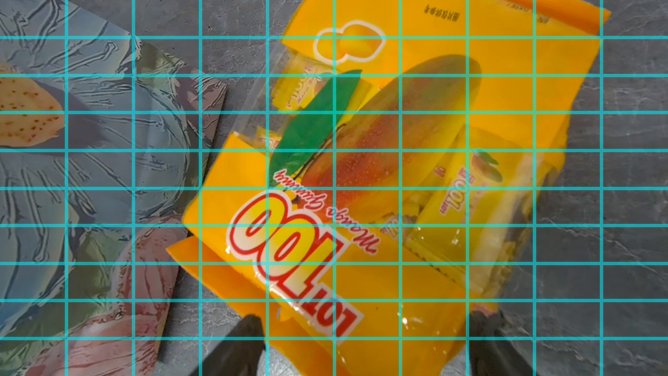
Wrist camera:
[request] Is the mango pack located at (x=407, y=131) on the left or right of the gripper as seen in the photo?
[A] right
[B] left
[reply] [A]
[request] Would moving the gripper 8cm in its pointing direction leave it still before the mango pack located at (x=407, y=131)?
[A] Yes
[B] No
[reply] [B]
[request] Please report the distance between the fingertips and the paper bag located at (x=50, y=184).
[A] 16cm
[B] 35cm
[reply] [A]
